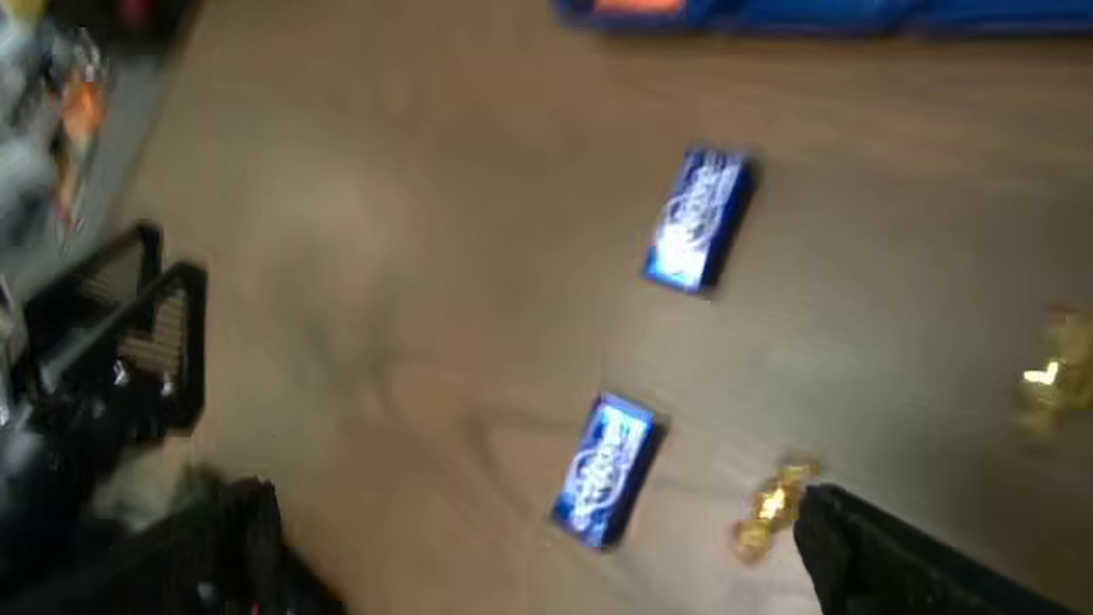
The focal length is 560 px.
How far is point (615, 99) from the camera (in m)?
0.376
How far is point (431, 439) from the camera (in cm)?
40.1
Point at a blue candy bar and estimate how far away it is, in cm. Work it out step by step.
Position in the image: (624, 433)
Opposite edges: (580, 538), (634, 403)
Apparent size = sqrt((634 - 580)**2 + (538 - 403)**2) = 145 px
Real size ~ 8.0 cm
Depth = focal length * real size / apparent size = 560 * 8.0 / 145 = 30.9 cm
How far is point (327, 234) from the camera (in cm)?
51.5
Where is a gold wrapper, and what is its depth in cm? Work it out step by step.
Position in the image: (1056, 385)
Opposite edges: (1055, 311), (1055, 427)
Apparent size = 427 - 311 = 116 px
Real size ~ 4.9 cm
Depth = focal length * real size / apparent size = 560 * 4.9 / 116 = 23.7 cm
